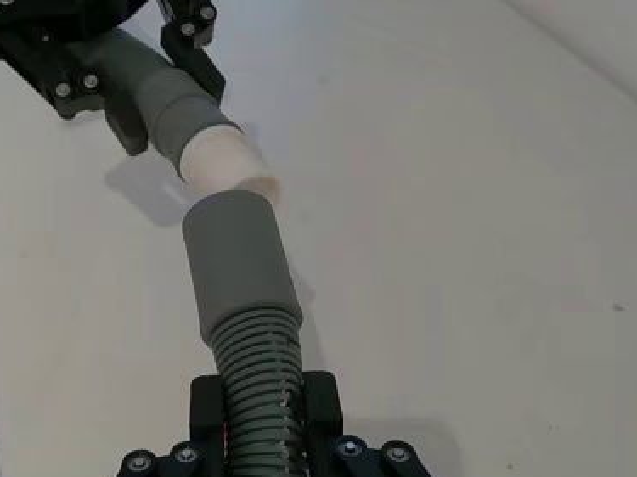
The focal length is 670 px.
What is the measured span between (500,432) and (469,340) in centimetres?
5.3

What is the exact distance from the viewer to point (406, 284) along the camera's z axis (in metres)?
0.387

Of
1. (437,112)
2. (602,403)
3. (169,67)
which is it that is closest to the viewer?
(169,67)

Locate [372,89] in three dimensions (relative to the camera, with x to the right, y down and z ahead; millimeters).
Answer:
(40, -112, 514)

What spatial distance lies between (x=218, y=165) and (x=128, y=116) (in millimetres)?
48

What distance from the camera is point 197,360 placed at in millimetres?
335

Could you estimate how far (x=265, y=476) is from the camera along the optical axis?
14.8 centimetres

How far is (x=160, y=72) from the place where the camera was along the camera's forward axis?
8.98 inches

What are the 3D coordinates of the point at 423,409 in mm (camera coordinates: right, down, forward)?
(51, 85, 337)

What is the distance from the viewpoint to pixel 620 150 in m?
0.481

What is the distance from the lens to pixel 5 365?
1.057ft

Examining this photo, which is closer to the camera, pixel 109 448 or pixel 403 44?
pixel 109 448

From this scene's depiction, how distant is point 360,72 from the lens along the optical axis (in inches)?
20.85

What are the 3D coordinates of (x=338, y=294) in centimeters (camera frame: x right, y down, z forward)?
(1.1, 3.2, 37.9)

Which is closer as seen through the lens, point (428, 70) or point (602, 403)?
point (602, 403)

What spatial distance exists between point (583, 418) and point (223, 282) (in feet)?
0.785

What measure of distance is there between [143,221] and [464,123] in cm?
23.7

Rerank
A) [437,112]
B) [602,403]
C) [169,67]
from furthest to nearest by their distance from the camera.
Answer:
[437,112], [602,403], [169,67]

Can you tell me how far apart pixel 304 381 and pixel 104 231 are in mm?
259

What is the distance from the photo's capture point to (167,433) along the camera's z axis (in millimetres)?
304

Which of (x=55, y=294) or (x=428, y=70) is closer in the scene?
(x=55, y=294)

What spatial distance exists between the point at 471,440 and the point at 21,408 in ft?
0.714

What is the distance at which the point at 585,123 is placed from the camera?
0.498 m
